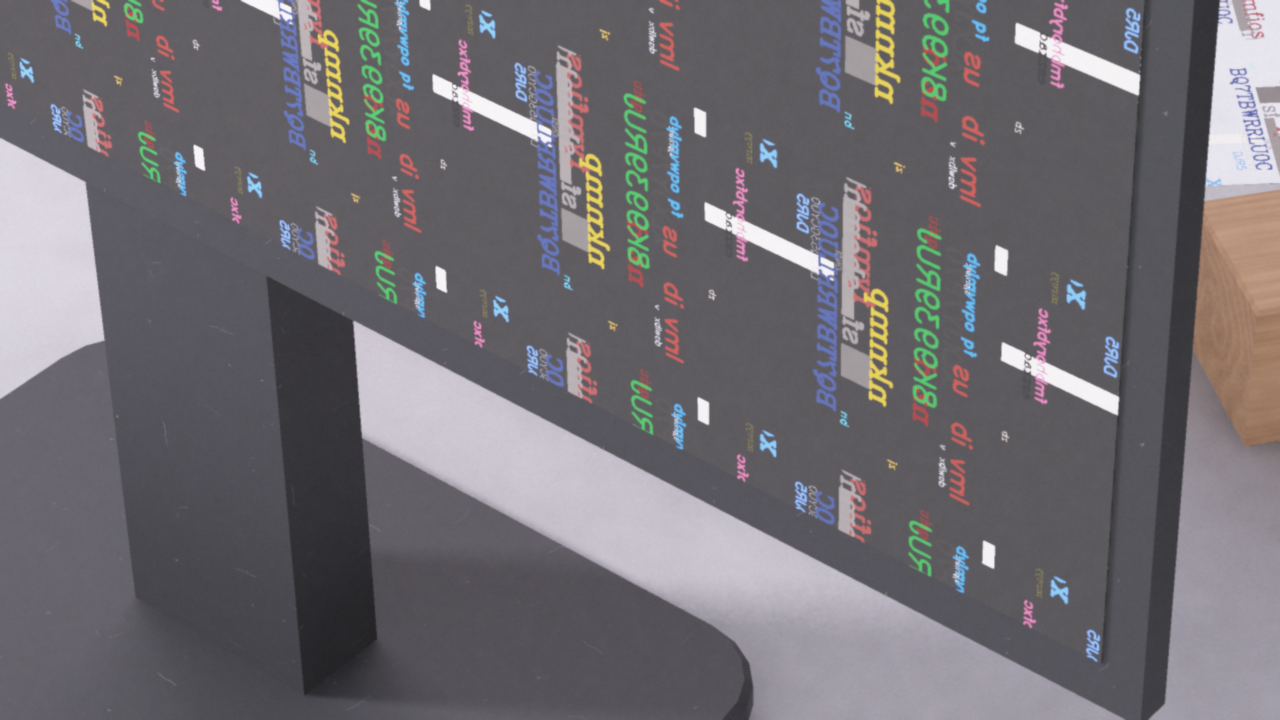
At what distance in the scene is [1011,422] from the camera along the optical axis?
76.4 centimetres

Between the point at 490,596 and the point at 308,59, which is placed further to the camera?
the point at 490,596

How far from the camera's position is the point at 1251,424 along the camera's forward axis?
1063mm

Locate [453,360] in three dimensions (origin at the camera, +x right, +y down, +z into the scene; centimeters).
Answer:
(-3.8, 0.0, 86.7)

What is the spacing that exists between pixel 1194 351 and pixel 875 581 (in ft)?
0.997

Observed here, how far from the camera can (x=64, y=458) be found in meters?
1.058

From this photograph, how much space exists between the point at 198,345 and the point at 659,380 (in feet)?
0.514

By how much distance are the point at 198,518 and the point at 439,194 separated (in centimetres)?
16.7

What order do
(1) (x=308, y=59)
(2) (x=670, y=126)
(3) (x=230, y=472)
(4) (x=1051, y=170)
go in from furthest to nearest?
(3) (x=230, y=472), (1) (x=308, y=59), (2) (x=670, y=126), (4) (x=1051, y=170)

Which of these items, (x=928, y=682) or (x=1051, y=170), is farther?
(x=928, y=682)

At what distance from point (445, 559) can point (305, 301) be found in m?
0.117

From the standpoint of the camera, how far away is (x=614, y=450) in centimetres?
84.6

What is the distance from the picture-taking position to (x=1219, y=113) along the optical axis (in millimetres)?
1183

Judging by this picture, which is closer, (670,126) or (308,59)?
(670,126)

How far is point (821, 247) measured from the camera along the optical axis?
30.48 inches

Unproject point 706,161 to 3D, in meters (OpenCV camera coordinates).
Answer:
(0.012, -0.036, 0.783)

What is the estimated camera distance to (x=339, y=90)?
84.6 centimetres

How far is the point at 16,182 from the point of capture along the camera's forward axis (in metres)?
1.167

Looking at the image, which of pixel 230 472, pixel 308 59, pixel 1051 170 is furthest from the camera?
pixel 230 472

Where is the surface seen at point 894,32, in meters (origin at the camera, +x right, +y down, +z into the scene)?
(0.044, -0.056, 0.734)

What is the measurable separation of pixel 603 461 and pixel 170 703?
139mm

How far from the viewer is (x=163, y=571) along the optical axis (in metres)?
1.002

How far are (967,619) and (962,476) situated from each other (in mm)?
34
